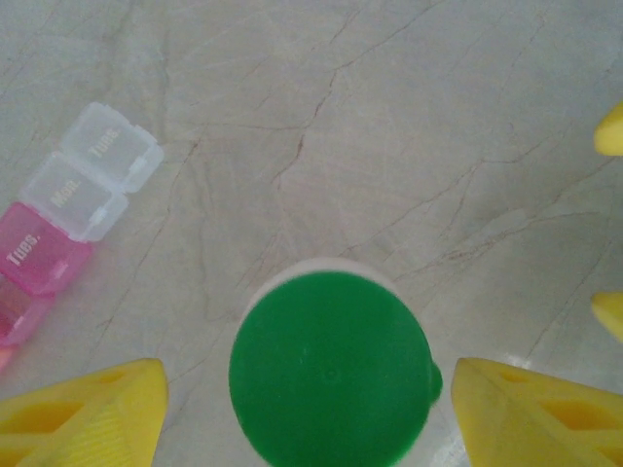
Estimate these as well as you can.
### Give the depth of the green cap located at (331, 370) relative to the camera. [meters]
0.072 m

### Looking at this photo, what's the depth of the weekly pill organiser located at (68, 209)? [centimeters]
17.0 cm

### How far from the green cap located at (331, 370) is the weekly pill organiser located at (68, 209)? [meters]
0.153 m

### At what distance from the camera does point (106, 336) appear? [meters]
0.183 m

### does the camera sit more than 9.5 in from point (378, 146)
nope

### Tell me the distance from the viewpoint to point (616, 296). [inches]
4.3 in

